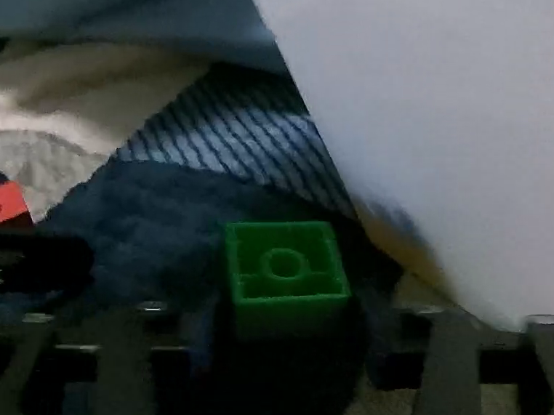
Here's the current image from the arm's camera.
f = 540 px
Q1. Which side, left or right, should the arm veer to avoid clipping the white translucent bin at column 550, row 105?
[A] left [B] right
A1. A

Q2. Compared with the right side of the image, does the left side show less or more of the white translucent bin at column 550, row 105?
[A] more [B] less
A2. B

